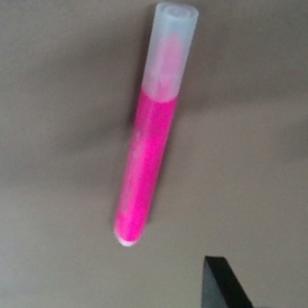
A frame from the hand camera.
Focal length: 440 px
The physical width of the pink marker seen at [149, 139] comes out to 1.6 cm.
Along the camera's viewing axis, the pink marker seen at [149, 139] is 19.4 cm out.
